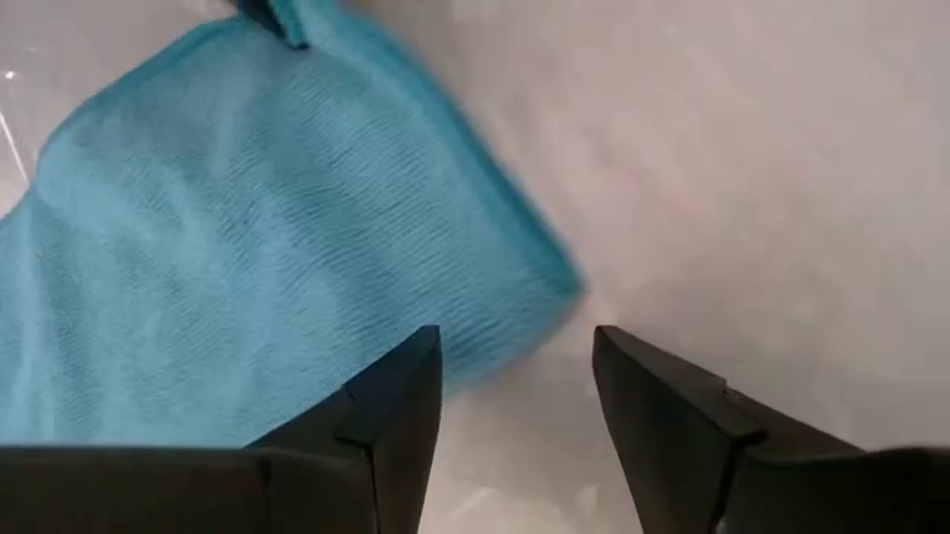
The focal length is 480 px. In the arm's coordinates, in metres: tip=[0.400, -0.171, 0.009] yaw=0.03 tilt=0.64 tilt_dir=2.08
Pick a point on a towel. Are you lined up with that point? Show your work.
Towel: at (272, 214)
Where the gripper would land if lowered straight down: (540, 357)
Gap right in the picture: about -0.082 m
Gap up in the picture: about 0.045 m
Picture right, in the arm's axes = (cos(yaw), sin(yaw)) = (cos(0.03), sin(0.03)) = (1.000, 0.030)
Picture up, in the arm's axes = (-sin(yaw), cos(yaw)) = (-0.030, 1.000)
Move = gap right * picture right + gap up * picture up = -0.082 * (1.000, 0.030) + 0.045 * (-0.030, 1.000) = (-0.083, 0.043) m
Target = tip + move = (0.400, -0.171) + (-0.083, 0.043) = (0.317, -0.128) m
Distance to move = sqrt((-0.083)^2 + 0.043^2) = 0.093 m
Lined up (within 0.02 m)? 0.093 >= 0.02, so no
